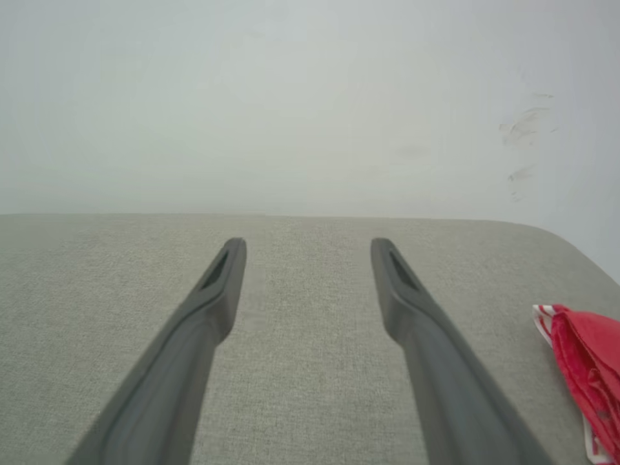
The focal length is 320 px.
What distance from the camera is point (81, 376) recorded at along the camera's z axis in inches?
9.90

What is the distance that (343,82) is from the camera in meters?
0.561

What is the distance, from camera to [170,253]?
402 millimetres

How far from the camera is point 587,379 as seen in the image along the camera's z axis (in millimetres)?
224

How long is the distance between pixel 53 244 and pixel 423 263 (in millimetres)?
511

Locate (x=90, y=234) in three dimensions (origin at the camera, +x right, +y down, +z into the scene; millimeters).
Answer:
(-327, 3, 461)

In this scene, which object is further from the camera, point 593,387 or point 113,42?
point 113,42

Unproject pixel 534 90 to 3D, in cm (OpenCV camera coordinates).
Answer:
(38.9, -24.7, 53.7)

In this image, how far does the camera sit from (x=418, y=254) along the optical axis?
399 millimetres

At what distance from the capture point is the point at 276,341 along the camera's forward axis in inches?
11.00

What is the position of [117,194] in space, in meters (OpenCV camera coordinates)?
(-0.437, -0.086, 0.706)

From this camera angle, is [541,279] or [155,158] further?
[155,158]

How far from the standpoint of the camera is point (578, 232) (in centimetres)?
65.0

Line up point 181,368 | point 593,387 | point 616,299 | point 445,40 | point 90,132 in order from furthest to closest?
point 90,132
point 445,40
point 616,299
point 593,387
point 181,368

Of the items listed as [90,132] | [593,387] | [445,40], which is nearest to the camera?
[593,387]

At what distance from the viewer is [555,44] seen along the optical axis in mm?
504

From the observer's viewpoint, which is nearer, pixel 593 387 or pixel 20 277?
pixel 593 387

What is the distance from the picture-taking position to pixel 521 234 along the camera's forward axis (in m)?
0.453

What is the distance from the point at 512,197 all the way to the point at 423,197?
0.175m

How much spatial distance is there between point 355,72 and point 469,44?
19.2cm

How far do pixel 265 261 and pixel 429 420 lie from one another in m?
0.325

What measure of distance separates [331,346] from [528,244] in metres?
0.329

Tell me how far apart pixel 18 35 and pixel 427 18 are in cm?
75.2
